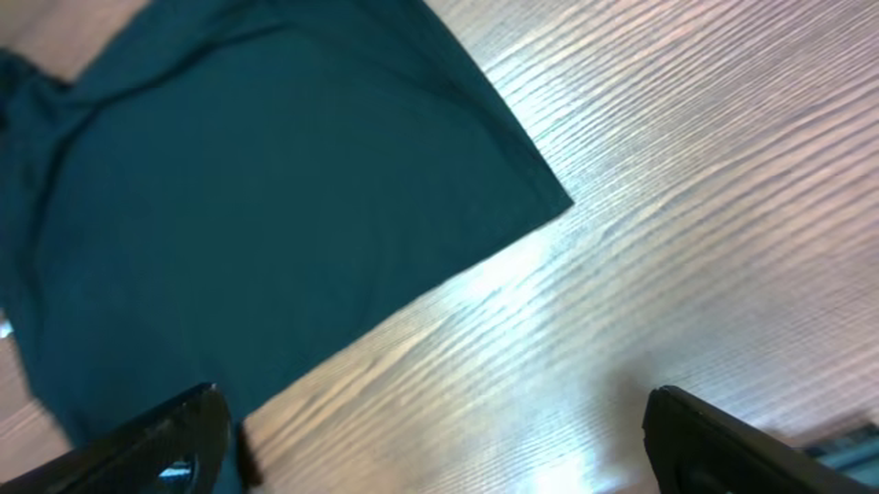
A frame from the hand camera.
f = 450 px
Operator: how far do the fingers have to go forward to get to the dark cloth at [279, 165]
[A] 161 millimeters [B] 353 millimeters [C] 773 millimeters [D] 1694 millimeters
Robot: [B]
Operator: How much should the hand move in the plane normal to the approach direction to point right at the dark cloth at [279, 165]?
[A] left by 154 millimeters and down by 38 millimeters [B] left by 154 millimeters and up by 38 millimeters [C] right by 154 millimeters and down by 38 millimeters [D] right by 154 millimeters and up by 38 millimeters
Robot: [A]
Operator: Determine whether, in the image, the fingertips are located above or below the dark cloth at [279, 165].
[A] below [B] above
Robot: [A]
